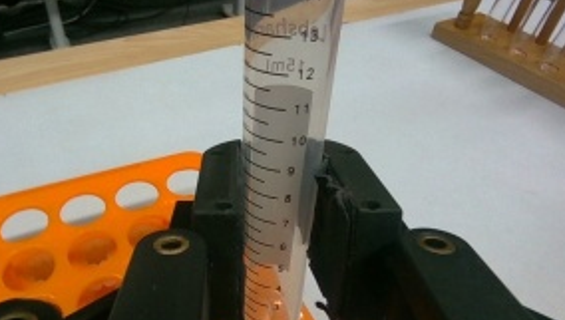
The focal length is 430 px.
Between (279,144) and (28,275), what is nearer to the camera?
(279,144)

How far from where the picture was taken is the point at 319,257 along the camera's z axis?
0.089 m

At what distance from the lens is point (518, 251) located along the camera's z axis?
0.244 metres

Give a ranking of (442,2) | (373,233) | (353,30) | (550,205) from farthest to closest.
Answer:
(442,2), (353,30), (550,205), (373,233)

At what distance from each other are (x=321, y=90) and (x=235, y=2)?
6.133 feet

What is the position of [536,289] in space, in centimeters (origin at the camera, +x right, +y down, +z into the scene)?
(12.5, 6.4, 22.7)

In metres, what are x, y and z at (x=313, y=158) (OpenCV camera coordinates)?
(0.006, 0.000, 0.083)

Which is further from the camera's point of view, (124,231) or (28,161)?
(28,161)

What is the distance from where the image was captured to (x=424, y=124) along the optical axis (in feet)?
1.074

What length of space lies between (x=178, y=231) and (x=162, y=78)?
28.4cm

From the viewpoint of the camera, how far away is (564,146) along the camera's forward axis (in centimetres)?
32.6

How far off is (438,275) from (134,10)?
6.702 ft

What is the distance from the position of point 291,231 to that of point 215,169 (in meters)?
0.020

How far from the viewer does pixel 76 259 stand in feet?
0.502

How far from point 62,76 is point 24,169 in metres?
0.143

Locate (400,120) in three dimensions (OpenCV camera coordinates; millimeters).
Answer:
(86, -29, 328)

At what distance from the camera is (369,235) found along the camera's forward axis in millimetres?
76

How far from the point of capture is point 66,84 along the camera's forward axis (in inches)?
12.42

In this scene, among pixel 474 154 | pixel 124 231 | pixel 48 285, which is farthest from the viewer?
pixel 474 154

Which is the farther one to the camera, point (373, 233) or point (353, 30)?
point (353, 30)

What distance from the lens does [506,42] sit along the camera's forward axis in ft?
1.364

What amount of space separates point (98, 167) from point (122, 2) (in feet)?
6.274

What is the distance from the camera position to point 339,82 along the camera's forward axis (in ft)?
1.185
